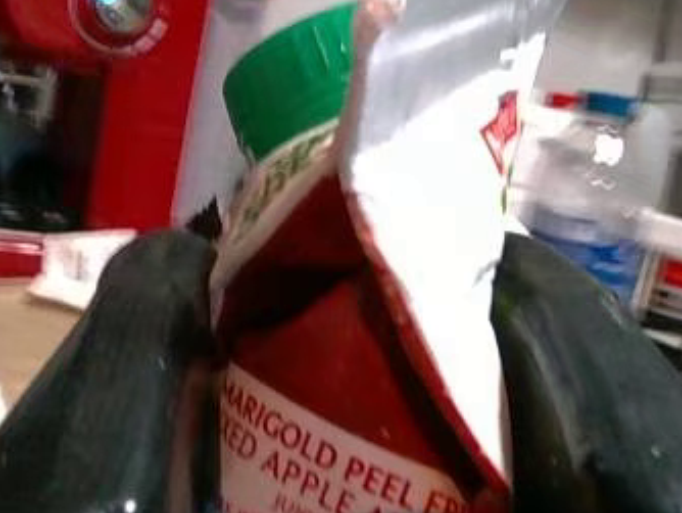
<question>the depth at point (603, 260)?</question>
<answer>About 47.4 centimetres.</answer>
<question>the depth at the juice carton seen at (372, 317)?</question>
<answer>About 6.9 centimetres.</answer>
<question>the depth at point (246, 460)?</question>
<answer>About 7.6 centimetres.</answer>
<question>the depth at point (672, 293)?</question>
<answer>About 89.0 centimetres.</answer>
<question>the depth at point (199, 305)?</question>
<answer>About 7.6 centimetres.</answer>
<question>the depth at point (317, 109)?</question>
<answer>About 8.0 centimetres.</answer>
